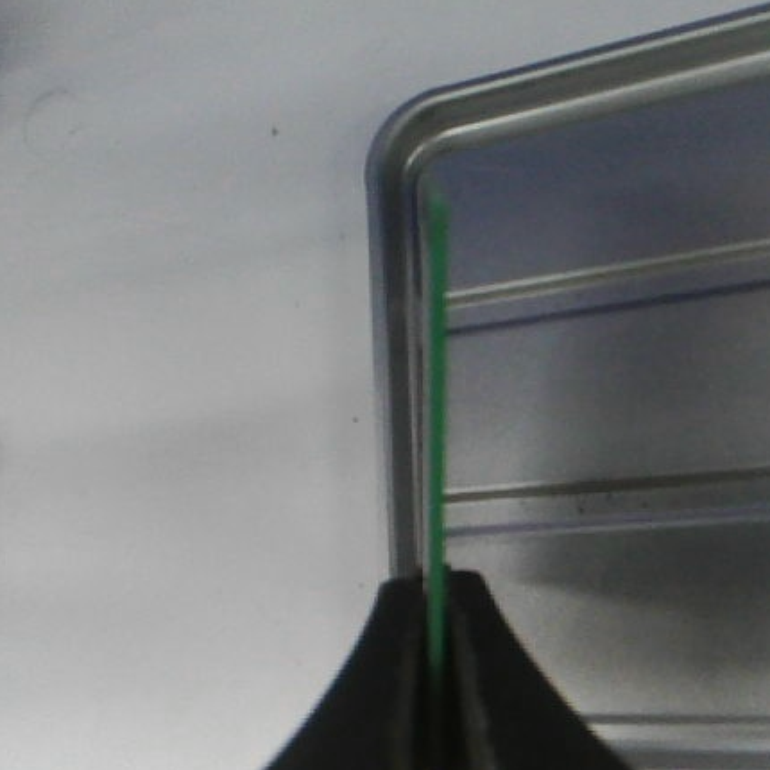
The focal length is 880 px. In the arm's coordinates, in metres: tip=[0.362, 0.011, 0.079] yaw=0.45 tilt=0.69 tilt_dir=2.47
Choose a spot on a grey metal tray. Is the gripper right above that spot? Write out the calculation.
Grey metal tray: at (722, 296)
Going straight down, the gripper lands at: (554, 636)
Gap right in the picture ≈ 0.039 m
Gap up in the picture ≈ 0.067 m
Picture right, in the arm's axes = (cos(yaw), sin(yaw)) = (cos(0.45), sin(0.45)) = (0.900, 0.435)
Picture up, in the arm's axes = (-sin(yaw), cos(yaw)) = (-0.435, 0.900)
Move = gap right * picture right + gap up * picture up = 0.039 * (0.900, 0.435) + 0.067 * (-0.435, 0.900) = (0.006, 0.077) m
New position = tip + move = (0.362, 0.011) + (0.006, 0.077) = (0.368, 0.088) m
Length of the move = sqrt(0.006^2 + 0.077^2) = 0.077 m
Lined up (within 0.02 m)? 0.077 >= 0.02, so no
